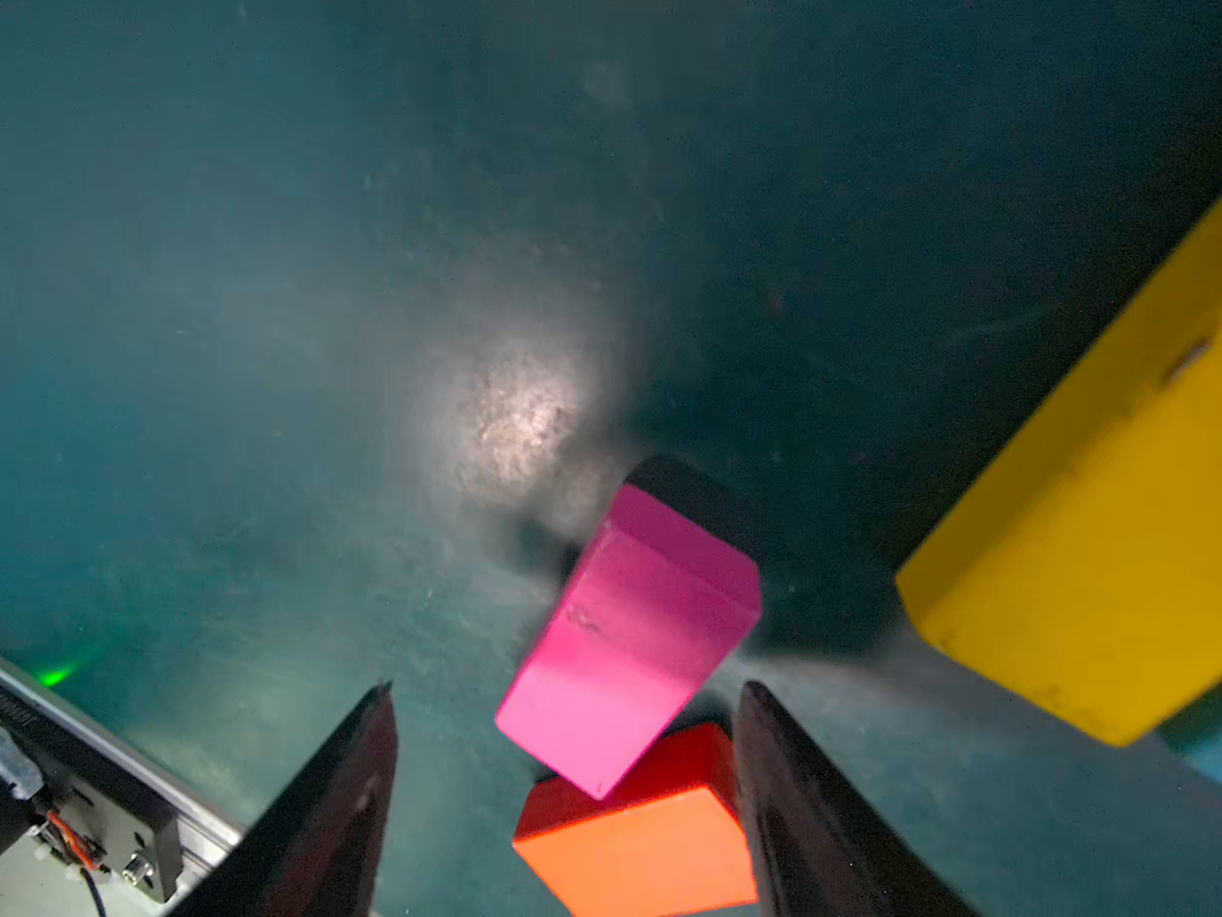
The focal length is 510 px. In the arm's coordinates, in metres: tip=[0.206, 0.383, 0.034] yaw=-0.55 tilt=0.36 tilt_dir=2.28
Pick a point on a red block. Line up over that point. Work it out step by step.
Red block: at (637, 827)
Spot straight below the gripper: (570, 697)
Gap right in the image: about 0.015 m
Gap up in the image: about -0.031 m
Image right, in the arm's axes = (cos(yaw), sin(yaw)) = (cos(-0.55), sin(-0.55)) = (0.853, -0.523)
Image up, in the arm's axes = (-sin(yaw), cos(yaw)) = (0.523, 0.853)
Move = gap right * image right + gap up * image up = 0.015 * (0.853, -0.523) + (-0.031) * (0.523, 0.853) = (-0.003, -0.034) m
Goal = tip + move = (0.206, 0.383) + (-0.003, -0.034) = (0.203, 0.349) m
Distance to move = sqrt((-0.003)^2 + (-0.034)^2) = 0.034 m
Already lined up (within 0.02 m)? 0.034 >= 0.02, so no
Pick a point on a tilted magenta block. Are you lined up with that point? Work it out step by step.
Tilted magenta block: at (628, 634)
Spot straight below the gripper: (570, 697)
Gap right in the image: about 0.011 m
Gap up in the image: about 0.017 m
Image right, in the arm's axes = (cos(yaw), sin(yaw)) = (cos(-0.55), sin(-0.55)) = (0.853, -0.523)
Image up, in the arm's axes = (-sin(yaw), cos(yaw)) = (0.523, 0.853)
Move = gap right * image right + gap up * image up = 0.011 * (0.853, -0.523) + 0.017 * (0.523, 0.853) = (0.018, 0.009) m
Goal = tip + move = (0.206, 0.383) + (0.018, 0.009) = (0.224, 0.392) m
Distance to move = sqrt(0.018^2 + 0.009^2) = 0.02012 m
Lined up (within 0.02 m)? 0.02012 >= 0.02, so no
